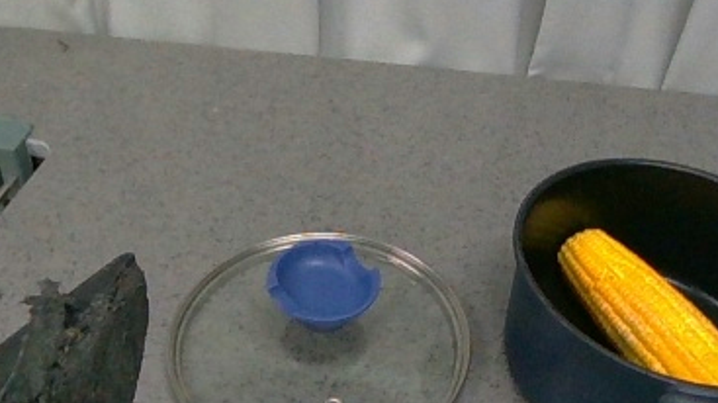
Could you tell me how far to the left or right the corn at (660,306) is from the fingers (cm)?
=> right: 12.7 cm
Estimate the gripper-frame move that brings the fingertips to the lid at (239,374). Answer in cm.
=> left: 9.4 cm, down: 25.5 cm, forward: 22.5 cm
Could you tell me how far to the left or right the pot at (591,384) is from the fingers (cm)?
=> right: 8.3 cm
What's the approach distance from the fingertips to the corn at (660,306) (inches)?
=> about 8.9 in
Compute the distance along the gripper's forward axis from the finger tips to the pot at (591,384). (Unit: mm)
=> about 180 mm
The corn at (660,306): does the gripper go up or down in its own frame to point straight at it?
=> down
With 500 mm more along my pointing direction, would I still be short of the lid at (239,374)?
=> no
